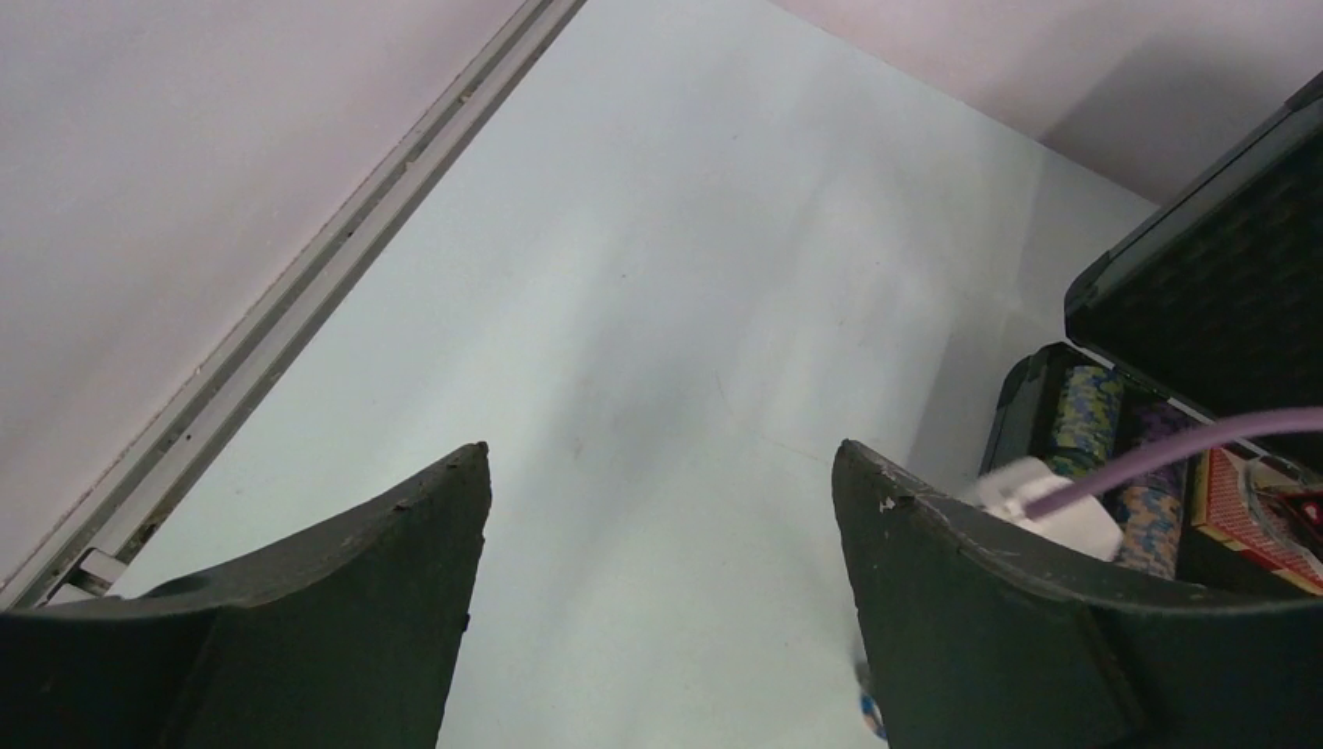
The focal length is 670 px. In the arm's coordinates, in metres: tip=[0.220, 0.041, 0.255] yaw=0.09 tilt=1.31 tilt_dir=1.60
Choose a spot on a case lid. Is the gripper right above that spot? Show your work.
Case lid: pixel (1197, 303)
Where the gripper would land: (573, 594)
Error right in the image ≈ 0.364 m
Error up in the image ≈ 0.164 m
Image right, in the arm's axes = (cos(yaw), sin(yaw)) = (cos(0.09), sin(0.09)) = (0.996, 0.090)
Image up, in the arm's axes = (-sin(yaw), cos(yaw)) = (-0.090, 0.996)
Move = error right × image right + error up × image up = 0.364 × (0.996, 0.090) + 0.164 × (-0.090, 0.996) = (0.348, 0.196) m
Target = tip + move = (0.220, 0.041) + (0.348, 0.196) = (0.568, 0.237) m
Distance to move = √(0.348² + 0.196²) = 0.399 m
Lined up (within 0.02 m)? 0.399 ≥ 0.02, so no
